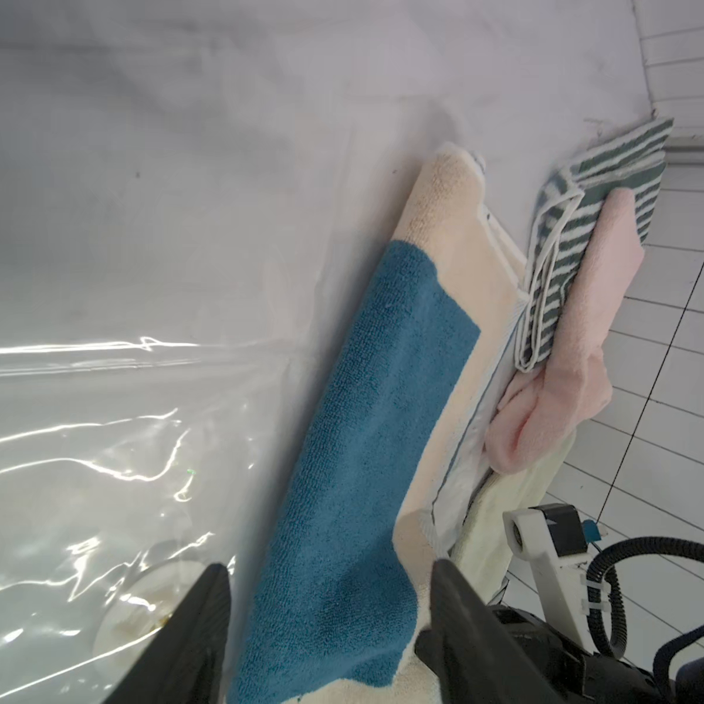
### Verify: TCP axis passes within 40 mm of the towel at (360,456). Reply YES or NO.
NO

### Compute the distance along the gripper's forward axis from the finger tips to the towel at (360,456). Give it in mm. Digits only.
109

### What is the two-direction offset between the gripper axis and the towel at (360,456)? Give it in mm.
29 to the right; 60 down

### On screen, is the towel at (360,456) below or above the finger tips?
above

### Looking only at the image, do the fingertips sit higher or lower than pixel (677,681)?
higher

